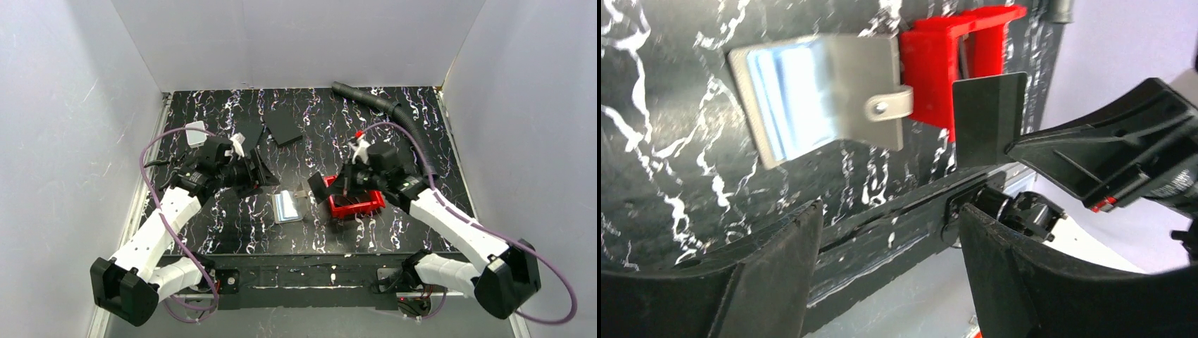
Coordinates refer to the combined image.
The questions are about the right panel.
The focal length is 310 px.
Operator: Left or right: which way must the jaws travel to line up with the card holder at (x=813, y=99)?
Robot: Left
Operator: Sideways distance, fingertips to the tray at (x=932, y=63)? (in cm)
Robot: Right by 4.2 cm
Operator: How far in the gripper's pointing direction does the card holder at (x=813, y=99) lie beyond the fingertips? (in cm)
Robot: Approx. 14.4 cm
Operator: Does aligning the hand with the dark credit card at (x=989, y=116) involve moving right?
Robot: Yep
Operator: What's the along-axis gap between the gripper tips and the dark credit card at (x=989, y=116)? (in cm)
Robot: Approx. 10.3 cm
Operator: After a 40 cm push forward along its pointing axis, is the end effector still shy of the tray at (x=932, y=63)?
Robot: Nope
